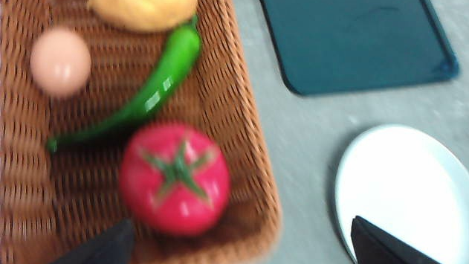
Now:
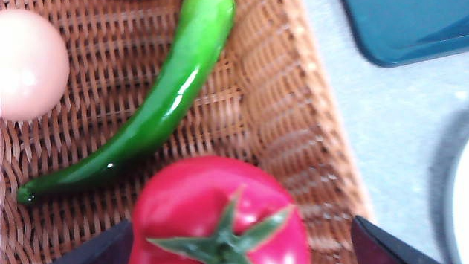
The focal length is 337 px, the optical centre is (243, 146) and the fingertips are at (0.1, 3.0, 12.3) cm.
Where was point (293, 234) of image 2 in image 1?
[220, 170]
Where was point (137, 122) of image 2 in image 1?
[129, 106]
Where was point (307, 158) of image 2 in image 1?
[237, 139]
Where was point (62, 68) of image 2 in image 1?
[85, 68]
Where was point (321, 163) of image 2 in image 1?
[245, 141]
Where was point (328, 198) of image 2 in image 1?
[249, 166]
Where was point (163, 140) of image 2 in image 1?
[145, 121]
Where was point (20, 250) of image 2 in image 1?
[44, 180]
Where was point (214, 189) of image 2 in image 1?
[176, 136]
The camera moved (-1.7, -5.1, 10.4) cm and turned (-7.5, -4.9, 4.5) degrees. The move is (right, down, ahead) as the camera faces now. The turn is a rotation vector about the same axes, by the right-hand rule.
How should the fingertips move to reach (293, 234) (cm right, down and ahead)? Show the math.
Same point in image 1: (220, 170)
Lens distortion: small
With the camera's turn undone = (220, 170) rotated by (7.5, 4.9, -4.5) degrees = (249, 126)
Shift in y = 126 − 234 = -108 px
Pixels from centre = 126 − 146 = -20 px
Depth = (focal length × move down − pixels from centre × move ahead) / shift = (337 × (-5.1) − (-20) × 10.4) / (-108) = (-1718.7 − (-208)) / (-108) = -1510.7 / (-108) = 14.0 cm
Right of the camera = (x − centre x) × depth / focal length = (293 − 243) × 14.0 / 337 = 2.1 cm
Down from the camera = (y − centre y) × depth / focal length = (234 − 146) × 14.0 / 337 = 3.7 cm
Offset = (right, down, depth) − fingertips = (2.1, 3.7, 14.0) − (0.1, 3.0, 12.3) = (2.0, 0.7, 1.7) cm
Between the fingers? maybe
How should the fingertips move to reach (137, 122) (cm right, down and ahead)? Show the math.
Same point in image 1: (129, 106)
Lens distortion: small
With the camera's turn undone = (129, 106) rotated by (7.5, 4.9, -4.5) degrees = (154, 70)
Shift in y = 70 − 122 = -52 px
Pixels from centre = 70 − 146 = -76 px
Depth = (focal length × move down − pixels from centre × move ahead) / shift = (337 × (-5.1) − (-76) × 10.4) / (-52) = (-1718.7 − (-790.4)) / (-52) = -928.3 / (-52) = 17.9 cm
Right of the camera = (x − centre x) × depth / focal length = (137 − 243) × 17.9 / 337 = -5.6 cm
Down from the camera = (y − centre y) × depth / focal length = (122 − 146) × 17.9 / 337 = -1.3 cm
Offset = (right, down, depth) − fingertips = (-5.6, -1.3, 17.9) − (0.1, 3.0, 12.3) = (-5.7, -4.3, 5.6) cm
Between the fingers? no
